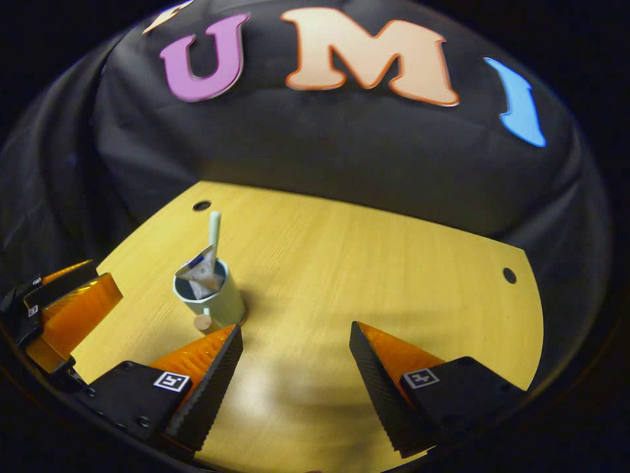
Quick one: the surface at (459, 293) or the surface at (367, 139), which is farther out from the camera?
surface at (367, 139)

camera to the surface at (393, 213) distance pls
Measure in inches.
21.4

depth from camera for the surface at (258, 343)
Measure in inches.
11.0

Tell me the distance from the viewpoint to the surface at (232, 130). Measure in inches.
16.4

